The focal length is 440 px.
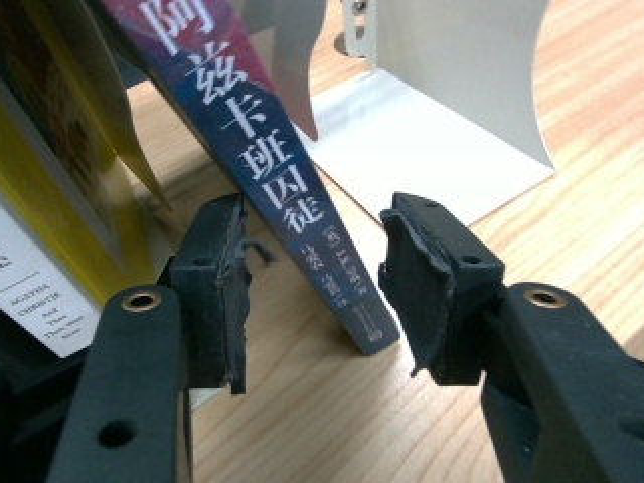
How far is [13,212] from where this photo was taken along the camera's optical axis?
7.5 cm

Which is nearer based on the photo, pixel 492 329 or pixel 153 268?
pixel 492 329

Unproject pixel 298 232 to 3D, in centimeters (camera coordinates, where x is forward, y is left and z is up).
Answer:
(10.1, 0.6, 0.2)

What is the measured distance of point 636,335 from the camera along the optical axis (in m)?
0.164

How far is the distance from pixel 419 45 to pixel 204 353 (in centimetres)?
22.7

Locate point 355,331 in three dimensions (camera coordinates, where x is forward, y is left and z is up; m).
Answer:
(0.148, -0.011, -0.030)

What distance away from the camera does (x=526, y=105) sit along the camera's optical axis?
0.211 metres

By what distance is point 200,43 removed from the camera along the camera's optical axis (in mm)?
62

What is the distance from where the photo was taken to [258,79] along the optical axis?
7.3 cm

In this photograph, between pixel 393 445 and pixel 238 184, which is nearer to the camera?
pixel 238 184

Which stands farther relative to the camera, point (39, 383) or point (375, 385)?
point (375, 385)

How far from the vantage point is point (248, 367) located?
16.9cm

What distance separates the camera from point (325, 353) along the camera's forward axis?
0.558 ft

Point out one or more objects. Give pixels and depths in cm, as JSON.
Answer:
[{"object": "leaning dark-spined book", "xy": [266, 159], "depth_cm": 8.1}]

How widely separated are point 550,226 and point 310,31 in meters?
0.132

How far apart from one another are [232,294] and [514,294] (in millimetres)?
51

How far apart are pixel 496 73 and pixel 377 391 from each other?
0.523 ft

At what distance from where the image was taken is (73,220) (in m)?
0.118
